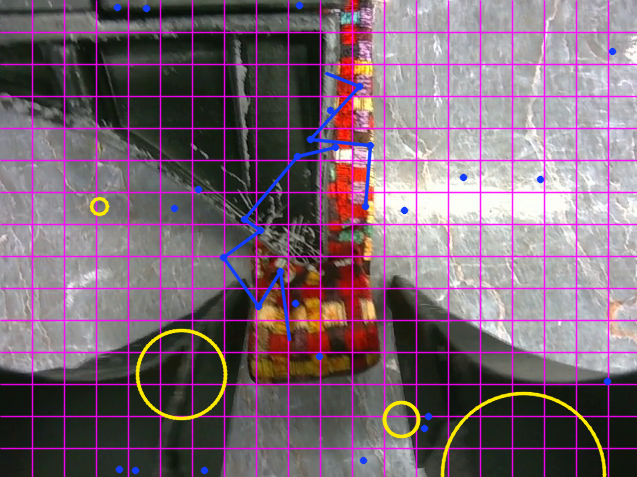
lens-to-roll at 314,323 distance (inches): 4.3
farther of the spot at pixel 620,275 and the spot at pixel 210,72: spot at pixel 620,275
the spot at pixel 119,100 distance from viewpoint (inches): 3.8
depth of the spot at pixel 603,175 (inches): 6.1
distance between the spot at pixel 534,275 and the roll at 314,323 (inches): 3.8
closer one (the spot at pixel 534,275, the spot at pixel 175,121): spot at pixel 175,121
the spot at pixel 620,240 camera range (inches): 6.0
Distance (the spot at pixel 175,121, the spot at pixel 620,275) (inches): 6.6
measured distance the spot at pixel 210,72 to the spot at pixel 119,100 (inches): 0.9
